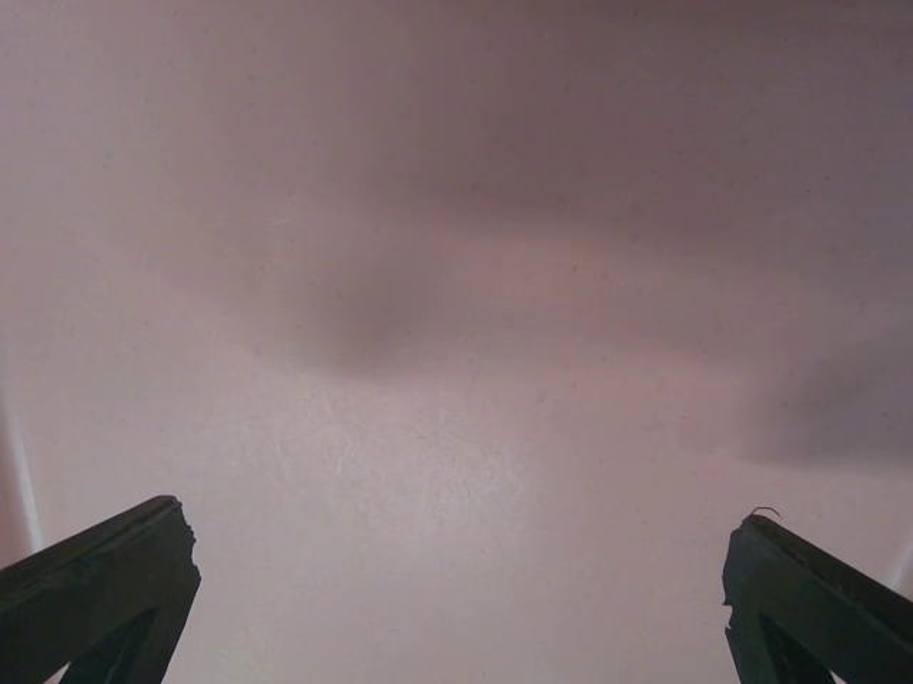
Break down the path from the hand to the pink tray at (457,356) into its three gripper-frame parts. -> left 2 mm, up 19 mm and forward 30 mm
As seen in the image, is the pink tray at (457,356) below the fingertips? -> no
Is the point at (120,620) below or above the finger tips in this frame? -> below
